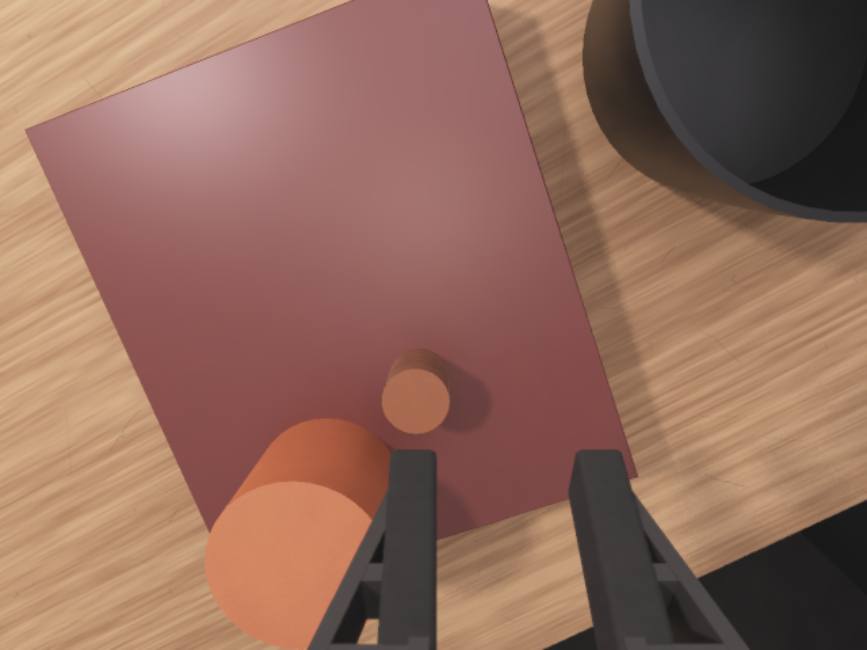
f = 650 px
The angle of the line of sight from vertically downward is 11°.
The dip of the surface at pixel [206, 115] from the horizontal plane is 0°.
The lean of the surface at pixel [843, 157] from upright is 6°.
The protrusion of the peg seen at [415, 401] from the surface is 25 mm.
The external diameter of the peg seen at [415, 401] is 20 mm.
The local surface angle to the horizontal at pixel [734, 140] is 0°.
